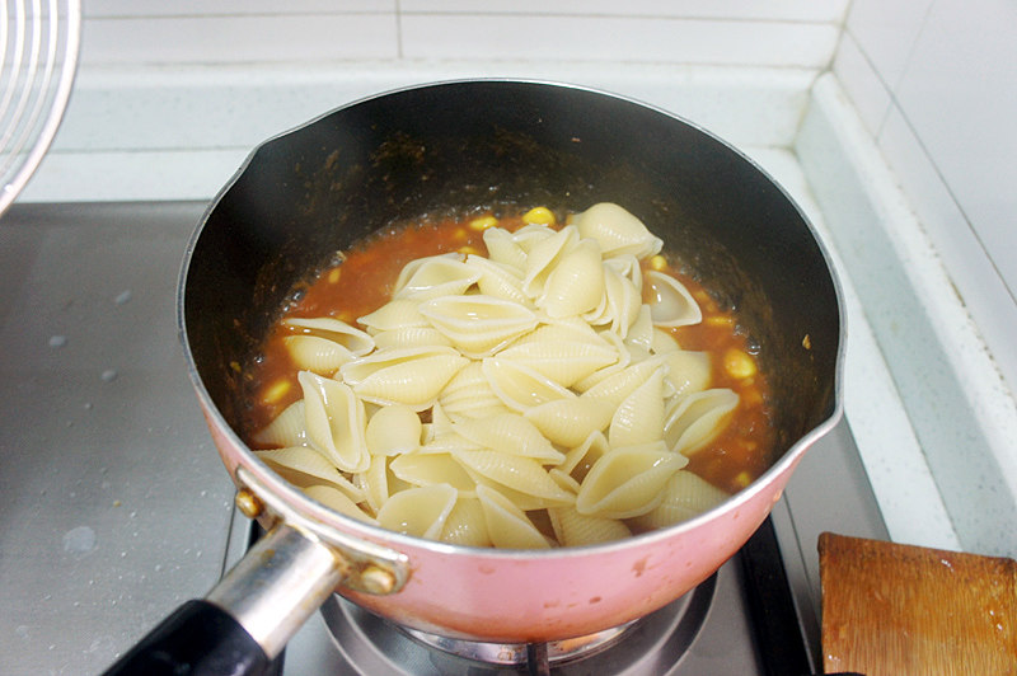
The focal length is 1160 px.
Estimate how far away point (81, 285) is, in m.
0.440
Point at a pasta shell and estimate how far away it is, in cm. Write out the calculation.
Pixel: (403, 375)
Opposite edges: (345, 381), (468, 361)
Size in the image = √((468 - 345)² + (381 - 361)²) = 125 px
Physical size ≈ 4.0 cm
Depth = focal length · physical size / size in the image = 1160 · 4.0 / 125 = 37.1 cm
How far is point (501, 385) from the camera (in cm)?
37.6
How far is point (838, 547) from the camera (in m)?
0.352
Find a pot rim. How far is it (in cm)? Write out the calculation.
Pixel: (507, 555)
Opposite edges: (187, 352), (843, 398)
Size in the image = √((843 - 187)² + (398 - 352)²) = 658 px
Physical size ≈ 15.6 cm
Depth = focal length · physical size / size in the image = 1160 · 15.6 / 658 = 27.5 cm
